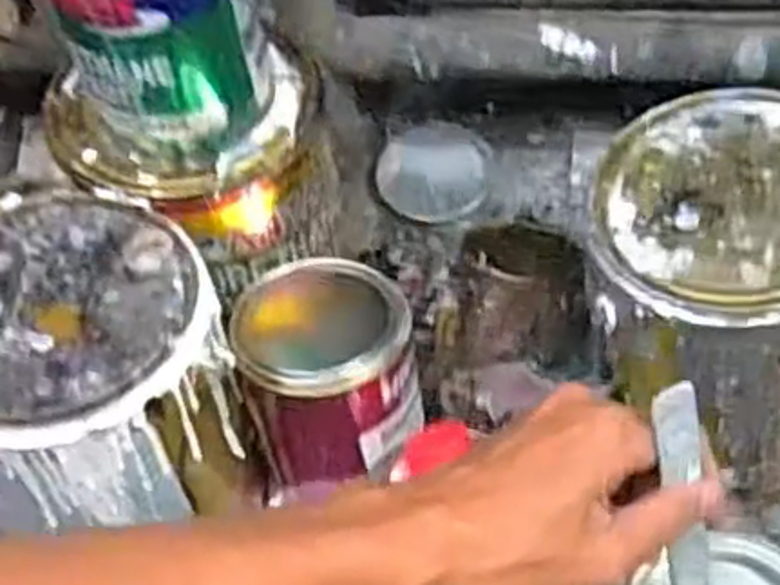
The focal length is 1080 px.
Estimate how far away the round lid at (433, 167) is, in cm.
88.7
